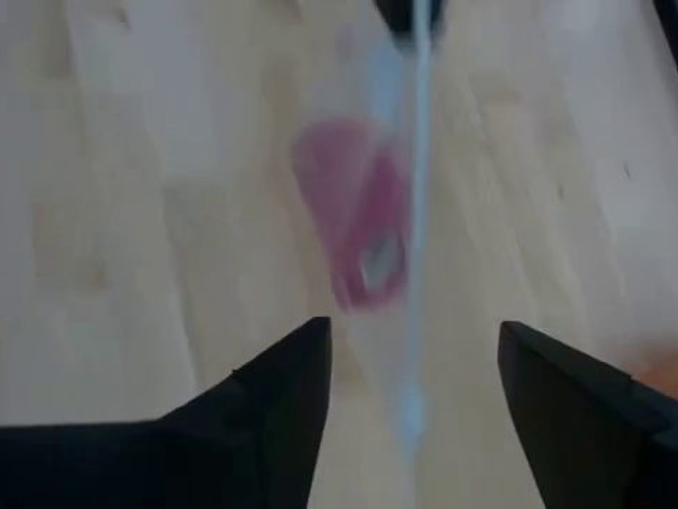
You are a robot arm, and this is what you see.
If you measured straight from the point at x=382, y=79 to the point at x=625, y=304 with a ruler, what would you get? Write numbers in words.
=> Two hundred seventy-three millimetres
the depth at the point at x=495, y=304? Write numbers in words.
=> Three hundred forty-nine millimetres
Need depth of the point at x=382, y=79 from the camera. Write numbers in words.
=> Three hundred seventy-five millimetres
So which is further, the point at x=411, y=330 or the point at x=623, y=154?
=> The point at x=623, y=154
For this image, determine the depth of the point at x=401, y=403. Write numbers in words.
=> Three hundred twenty-seven millimetres
